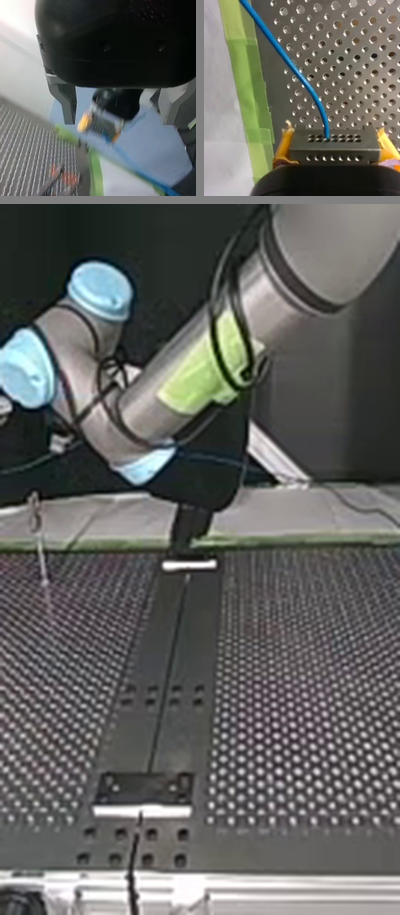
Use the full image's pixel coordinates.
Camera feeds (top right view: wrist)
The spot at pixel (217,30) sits thirty-two centimetres from the camera.
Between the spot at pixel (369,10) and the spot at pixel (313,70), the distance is ten centimetres.
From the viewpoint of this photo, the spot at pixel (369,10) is twenty-seven centimetres away.
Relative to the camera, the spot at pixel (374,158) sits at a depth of eleven centimetres.
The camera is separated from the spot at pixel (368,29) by twenty-seven centimetres.
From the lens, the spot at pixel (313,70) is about thirty-one centimetres away.
